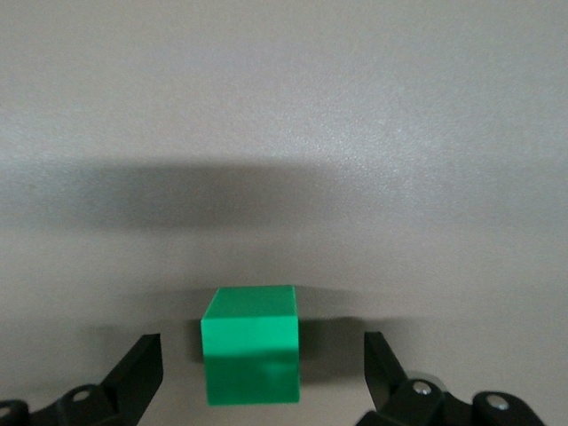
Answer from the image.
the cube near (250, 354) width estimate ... 3.5 centimetres
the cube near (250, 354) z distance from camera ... 12.3 centimetres
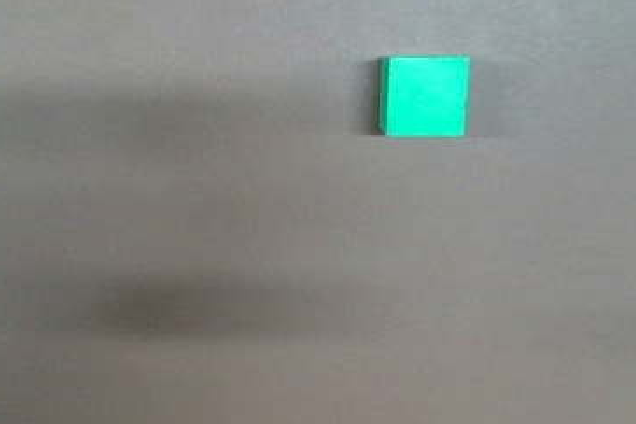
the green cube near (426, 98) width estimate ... 4.0 centimetres
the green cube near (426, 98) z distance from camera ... 30.4 centimetres
